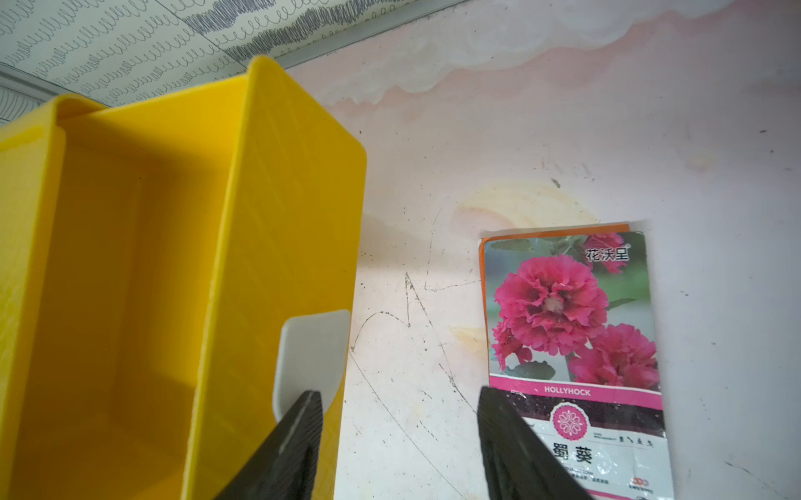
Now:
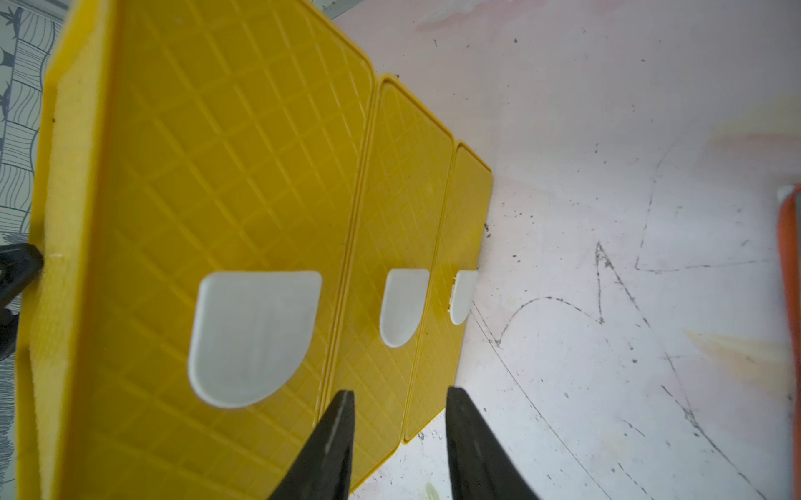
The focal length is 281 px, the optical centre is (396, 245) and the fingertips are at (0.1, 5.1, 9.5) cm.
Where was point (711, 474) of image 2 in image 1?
[461, 414]
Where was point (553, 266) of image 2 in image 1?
[383, 290]
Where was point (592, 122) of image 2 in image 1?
[402, 193]
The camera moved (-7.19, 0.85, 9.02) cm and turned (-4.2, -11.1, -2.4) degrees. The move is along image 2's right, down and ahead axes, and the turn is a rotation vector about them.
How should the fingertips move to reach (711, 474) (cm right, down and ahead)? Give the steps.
Same point in image 1: (461, 414)
Lens distortion: small
Without the rotation = (461, 414) rotated by (4.2, 11.1, 2.4) degrees = (511, 400)
Parallax in x = 511 - 711 = -200 px
Pixels from centre = 511 - 396 = 115 px
Depth = (focal length * move right - pixels from centre * move ahead) / parallax = (281 * (-7.19) - 115 * 9.02) / (-200) = (-2020.39 - 1037.3) / (-200) = -3057.69 / (-200) = 15.3 cm
Right of the camera ~ 17.2 cm
Down from the camera ~ 11.7 cm
Offset = (right, down, depth) - fingertips = (17.2, 11.7, 15.3) - (0.1, 5.1, 9.5) = (17.1, 6.6, 5.8) cm
Would closing now pinch that exact spot? no
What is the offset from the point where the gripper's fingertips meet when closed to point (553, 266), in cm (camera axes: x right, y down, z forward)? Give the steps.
Same point in image 1: (383, 290)
Lens distortion: small
Without the rotation = (383, 290) rotated by (4.2, 11.1, 2.4) degrees = (436, 270)
Parallax in x = 436 - 553 = -117 px
Pixels from centre = 436 - 396 = 40 px
Depth = (focal length * move right - pixels from centre * move ahead) / parallax = (281 * (-7.19) - 40 * 9.02) / (-117) = (-2020.39 - 360.8) / (-117) = -2381.19 / (-117) = 20.4 cm
Right of the camera = (x - centre x) * depth / focal length = (553 - 396) * 20.4 / 281 = 11.4 cm
Down from the camera = (y - centre y) * depth / focal length = (266 - 245) * 20.4 / 281 = 1.5 cm
Offset = (right, down, depth) - fingertips = (11.4, 1.5, 20.4) - (0.1, 5.1, 9.5) = (11.3, -3.6, 10.9) cm
Would closing now pinch that exact spot? no
